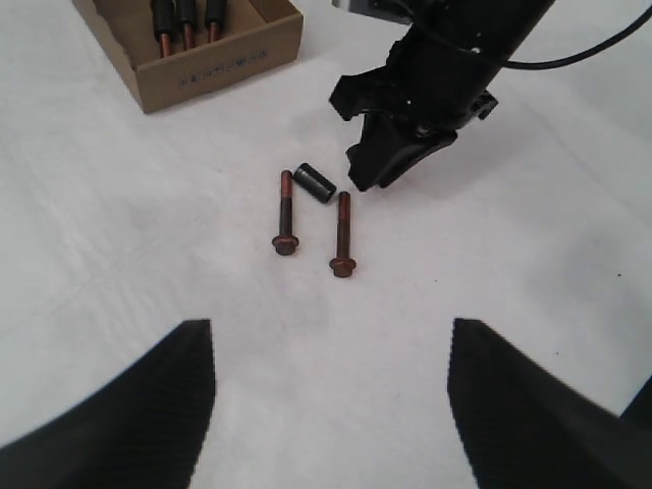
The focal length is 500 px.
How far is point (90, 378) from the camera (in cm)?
31.4
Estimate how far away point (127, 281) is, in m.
0.344
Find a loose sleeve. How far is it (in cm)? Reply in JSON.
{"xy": [315, 182], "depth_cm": 38.7}
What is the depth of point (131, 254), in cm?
35.2
